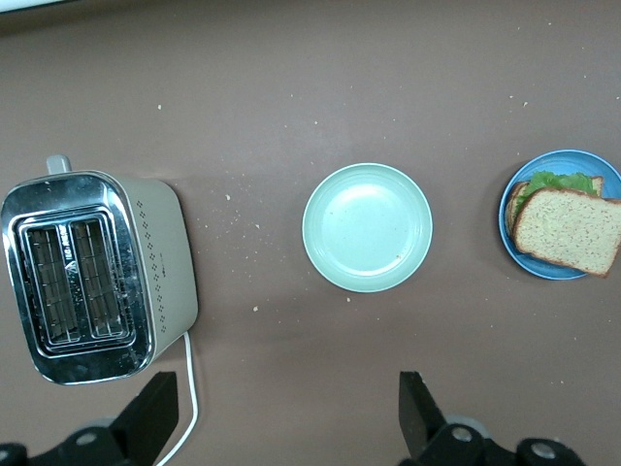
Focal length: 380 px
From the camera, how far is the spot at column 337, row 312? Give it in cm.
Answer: 61.4 cm
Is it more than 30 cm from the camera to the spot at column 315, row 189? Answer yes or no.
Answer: Yes
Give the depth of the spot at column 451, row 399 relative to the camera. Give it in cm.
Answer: 62.1 cm
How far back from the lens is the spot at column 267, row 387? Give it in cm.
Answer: 62.8 cm
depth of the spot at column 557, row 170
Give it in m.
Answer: 0.583 m
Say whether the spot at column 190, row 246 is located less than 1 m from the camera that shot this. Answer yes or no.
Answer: Yes
